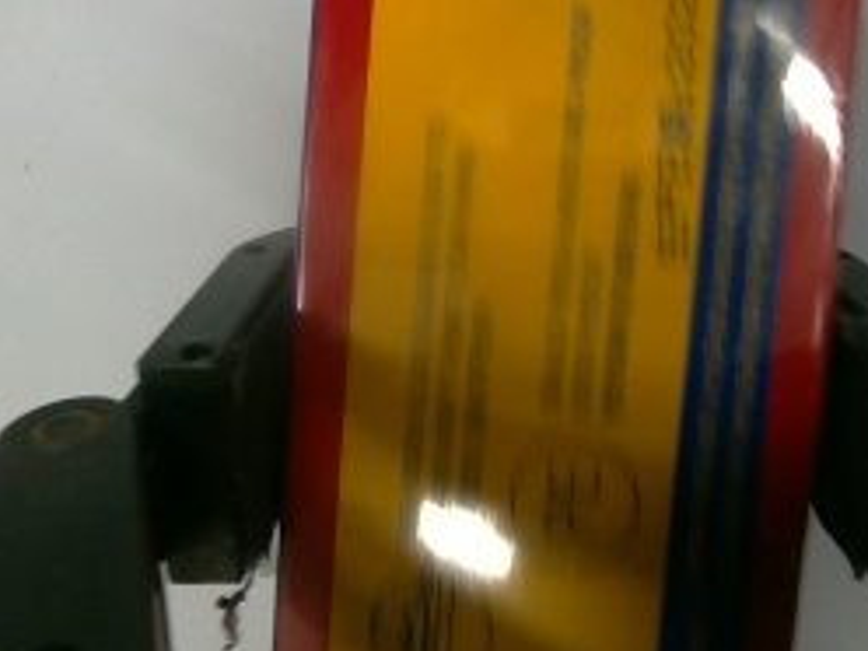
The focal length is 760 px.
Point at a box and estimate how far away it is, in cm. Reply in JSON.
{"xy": [589, 5], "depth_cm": 7.1}
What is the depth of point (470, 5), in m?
0.072
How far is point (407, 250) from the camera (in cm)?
7.4
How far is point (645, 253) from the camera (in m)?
0.072
